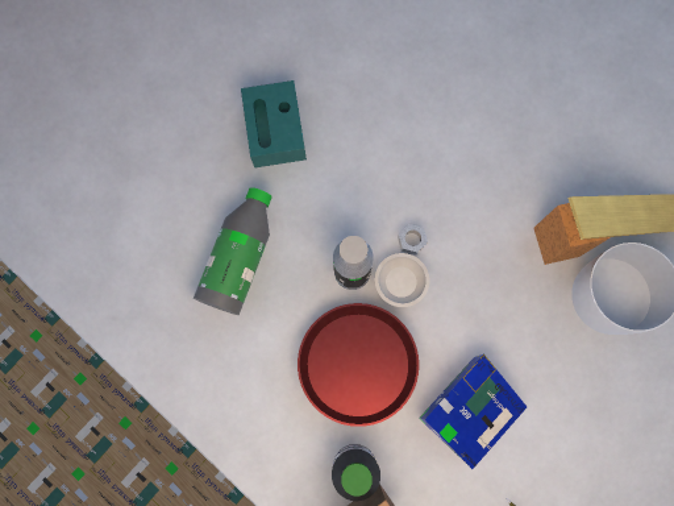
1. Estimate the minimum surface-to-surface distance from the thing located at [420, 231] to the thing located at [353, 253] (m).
0.04 m.
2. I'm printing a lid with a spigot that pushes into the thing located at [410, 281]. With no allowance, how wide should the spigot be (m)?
0.06 m.
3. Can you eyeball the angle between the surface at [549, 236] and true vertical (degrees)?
0 deg.
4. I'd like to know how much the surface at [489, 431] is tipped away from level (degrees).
37 deg.
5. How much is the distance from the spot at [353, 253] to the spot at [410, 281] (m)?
0.15 m.
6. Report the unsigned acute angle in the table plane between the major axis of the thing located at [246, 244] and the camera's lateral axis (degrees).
71 deg.
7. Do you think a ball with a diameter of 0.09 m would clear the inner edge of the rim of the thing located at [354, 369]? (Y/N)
Y.
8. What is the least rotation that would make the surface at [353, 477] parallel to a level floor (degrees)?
0 deg.
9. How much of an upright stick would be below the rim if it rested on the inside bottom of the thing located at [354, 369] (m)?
0.02 m.
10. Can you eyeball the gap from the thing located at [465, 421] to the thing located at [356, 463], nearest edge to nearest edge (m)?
0.07 m.
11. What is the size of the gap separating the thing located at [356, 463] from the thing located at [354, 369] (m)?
0.02 m.
